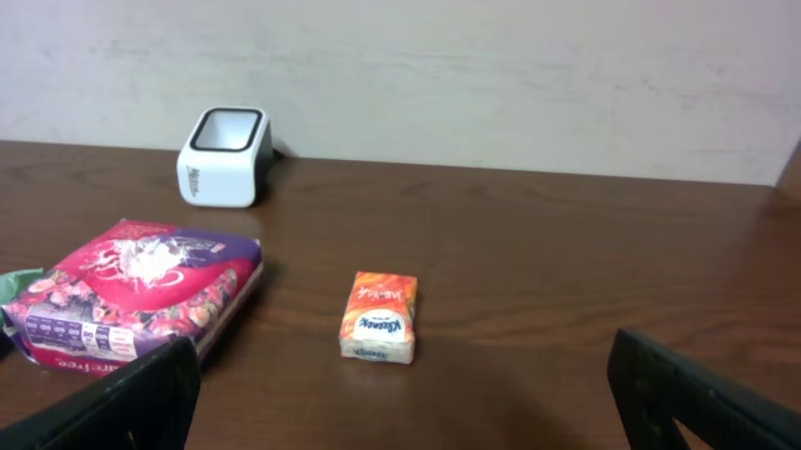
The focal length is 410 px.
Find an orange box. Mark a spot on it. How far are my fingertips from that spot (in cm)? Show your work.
Where the fingertips would meet: at (396, 372), depth ≈ 9.5 cm
Orange box: at (377, 331), depth ≈ 28.7 cm
Forward = object depth − fingertip depth = 28.7 − 9.5 = 19.2 cm
Right of the fingertips ≈ -1.4 cm
Down from the fingertips ≈ 4.2 cm
Distance = √(forward² + right² + down²) = √(19.2² + (-1.4)² + 4.2²) = 19.7 cm
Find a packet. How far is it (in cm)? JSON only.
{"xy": [154, 285], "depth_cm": 27.6}
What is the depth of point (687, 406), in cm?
7.0
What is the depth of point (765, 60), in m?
0.520
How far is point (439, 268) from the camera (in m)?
0.400
